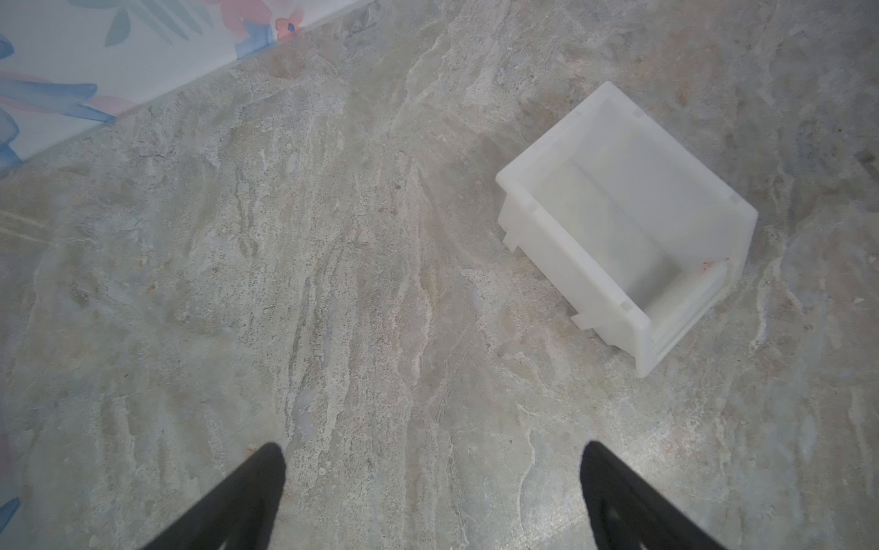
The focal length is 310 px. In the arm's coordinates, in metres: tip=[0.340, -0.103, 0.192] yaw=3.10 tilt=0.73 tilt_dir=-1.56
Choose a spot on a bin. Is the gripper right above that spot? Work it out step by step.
Bin: pixel (617, 224)
Spot straight below the gripper: (446, 395)
Gap right in the image ≈ 0.164 m
Gap up in the image ≈ 0.143 m
Image right, in the arm's axes = (cos(yaw), sin(yaw)) = (cos(3.10), sin(3.10)) = (-0.999, 0.042)
Image up, in the arm's axes = (-sin(yaw), cos(yaw)) = (-0.042, -0.999)
Move = gap right * image right + gap up * image up = 0.164 * (-0.999, 0.042) + 0.143 * (-0.042, -0.999) = (-0.170, -0.136) m
Target = tip + move = (0.340, -0.103) + (-0.170, -0.136) = (0.170, -0.239) m
Distance to move = sqrt((-0.170)^2 + (-0.136)^2) = 0.218 m
Lined up (within 0.02 m)? 0.218 >= 0.02, so no
